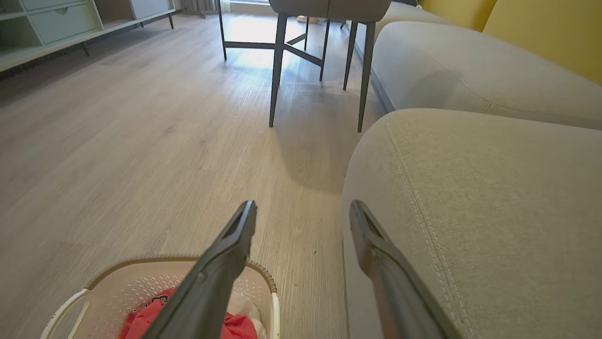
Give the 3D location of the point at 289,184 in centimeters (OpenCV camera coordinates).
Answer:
(-3.5, 5.0, 74.3)

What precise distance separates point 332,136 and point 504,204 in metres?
0.760

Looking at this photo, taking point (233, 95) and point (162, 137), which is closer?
point (162, 137)

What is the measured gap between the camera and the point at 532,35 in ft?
3.240

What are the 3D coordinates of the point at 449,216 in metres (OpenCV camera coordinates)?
(0.148, 0.048, 0.228)

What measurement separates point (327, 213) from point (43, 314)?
0.644 m

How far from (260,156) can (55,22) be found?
1470 mm

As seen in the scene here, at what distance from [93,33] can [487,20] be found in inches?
96.42

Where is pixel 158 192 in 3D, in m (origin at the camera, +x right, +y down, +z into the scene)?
(-0.427, 0.072, 0.694)

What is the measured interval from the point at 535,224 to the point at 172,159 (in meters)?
0.906

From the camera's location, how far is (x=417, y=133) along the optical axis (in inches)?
13.56

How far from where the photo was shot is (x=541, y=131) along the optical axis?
337 mm

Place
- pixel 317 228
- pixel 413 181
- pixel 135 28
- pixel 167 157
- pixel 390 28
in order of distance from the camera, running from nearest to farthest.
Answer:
1. pixel 413 181
2. pixel 317 228
3. pixel 167 157
4. pixel 390 28
5. pixel 135 28

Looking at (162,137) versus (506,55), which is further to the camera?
(162,137)

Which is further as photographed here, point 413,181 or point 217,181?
point 217,181

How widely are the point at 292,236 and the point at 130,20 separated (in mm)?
2167

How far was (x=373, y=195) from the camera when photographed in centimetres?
33.8

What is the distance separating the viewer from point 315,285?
506mm

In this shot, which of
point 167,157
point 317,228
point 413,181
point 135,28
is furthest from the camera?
point 135,28

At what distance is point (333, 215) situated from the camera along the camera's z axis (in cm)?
65.4

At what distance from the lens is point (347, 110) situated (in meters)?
1.147

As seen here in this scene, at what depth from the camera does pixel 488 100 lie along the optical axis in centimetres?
52.5

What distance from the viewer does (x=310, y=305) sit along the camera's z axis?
47.4 cm
